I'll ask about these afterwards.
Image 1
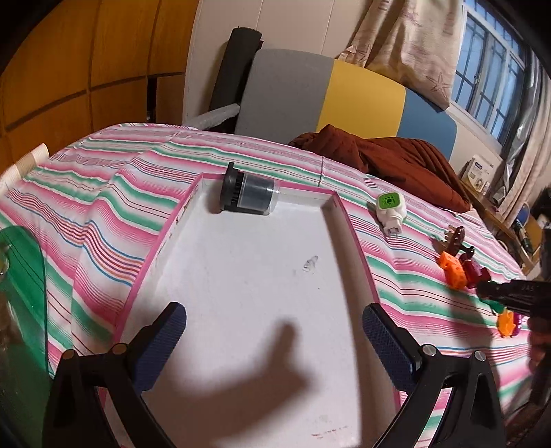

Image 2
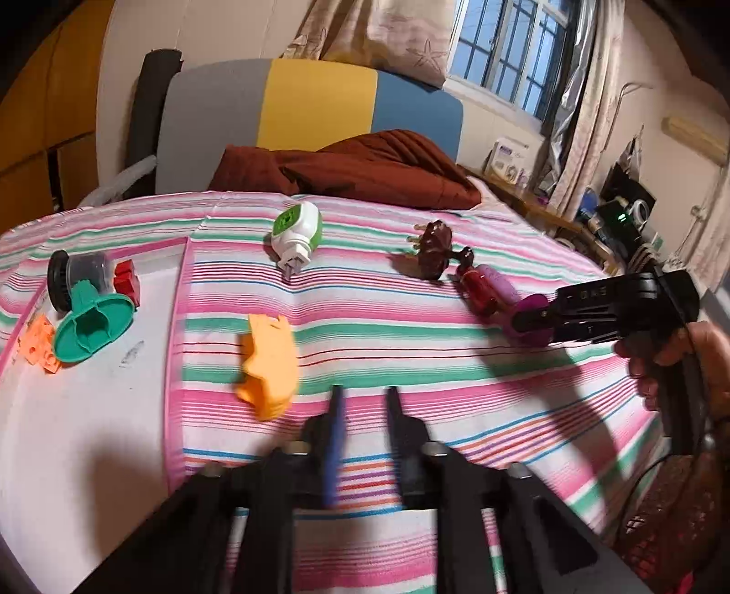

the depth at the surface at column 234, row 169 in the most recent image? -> ~0.372 meters
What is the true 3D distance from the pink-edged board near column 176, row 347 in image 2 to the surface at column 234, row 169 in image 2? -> ~0.363 meters
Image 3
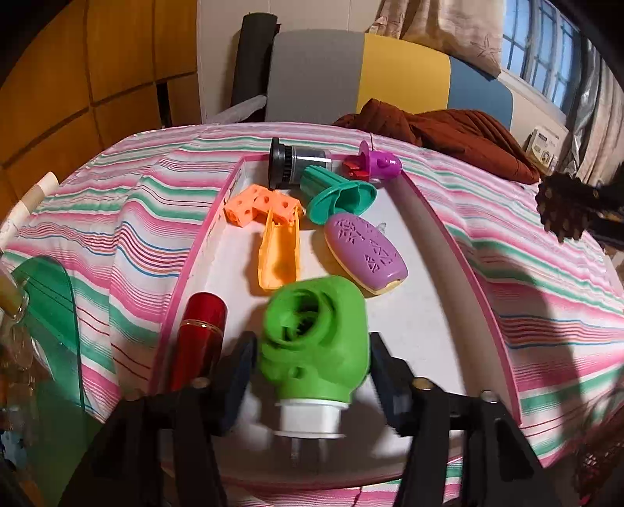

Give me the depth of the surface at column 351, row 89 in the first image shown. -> ~0.779 meters
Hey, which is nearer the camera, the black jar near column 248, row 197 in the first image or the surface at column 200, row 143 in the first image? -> The black jar near column 248, row 197 in the first image
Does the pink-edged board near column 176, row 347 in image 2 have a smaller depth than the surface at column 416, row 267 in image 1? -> Yes
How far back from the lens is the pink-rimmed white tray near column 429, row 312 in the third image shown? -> ~0.150 meters
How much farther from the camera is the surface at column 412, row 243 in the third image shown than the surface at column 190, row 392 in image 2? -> 0.058 meters
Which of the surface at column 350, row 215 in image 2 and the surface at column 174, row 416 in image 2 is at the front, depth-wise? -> The surface at column 174, row 416 in image 2
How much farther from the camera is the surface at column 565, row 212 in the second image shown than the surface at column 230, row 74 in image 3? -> 0.405 meters
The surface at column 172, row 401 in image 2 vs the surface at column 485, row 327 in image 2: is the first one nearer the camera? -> Yes
